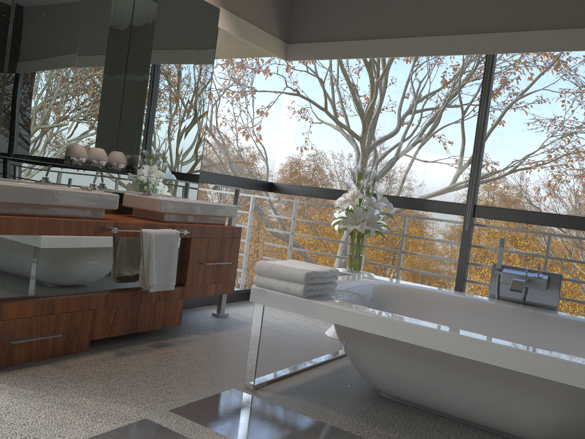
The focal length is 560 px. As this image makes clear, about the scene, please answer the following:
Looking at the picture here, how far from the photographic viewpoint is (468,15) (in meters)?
4.12

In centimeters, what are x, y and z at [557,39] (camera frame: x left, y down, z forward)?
(-181, -123, 377)

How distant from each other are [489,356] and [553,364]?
8.9 inches

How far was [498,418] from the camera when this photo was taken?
2.44 m

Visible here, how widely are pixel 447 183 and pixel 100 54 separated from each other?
3882 mm

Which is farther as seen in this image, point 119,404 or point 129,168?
point 129,168

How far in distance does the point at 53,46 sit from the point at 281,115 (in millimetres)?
4882

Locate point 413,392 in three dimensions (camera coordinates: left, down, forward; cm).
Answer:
(-58, 82, 266)

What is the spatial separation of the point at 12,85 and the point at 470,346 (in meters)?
2.60

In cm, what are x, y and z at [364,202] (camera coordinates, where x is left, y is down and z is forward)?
(-50, -12, 388)

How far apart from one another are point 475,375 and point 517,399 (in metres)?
0.19

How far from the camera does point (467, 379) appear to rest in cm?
243

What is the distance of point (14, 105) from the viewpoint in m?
2.95

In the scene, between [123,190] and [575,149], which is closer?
[123,190]

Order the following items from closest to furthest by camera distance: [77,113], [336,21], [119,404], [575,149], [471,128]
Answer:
[119,404], [77,113], [336,21], [471,128], [575,149]

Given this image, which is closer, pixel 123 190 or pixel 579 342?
pixel 579 342

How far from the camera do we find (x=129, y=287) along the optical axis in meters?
3.26

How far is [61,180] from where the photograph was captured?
3.26 meters

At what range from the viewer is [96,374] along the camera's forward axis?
268cm

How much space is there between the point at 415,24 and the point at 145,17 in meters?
2.06

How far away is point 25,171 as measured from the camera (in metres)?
3.07

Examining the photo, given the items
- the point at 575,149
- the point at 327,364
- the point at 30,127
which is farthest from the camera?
the point at 575,149

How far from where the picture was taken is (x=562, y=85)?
5597 mm
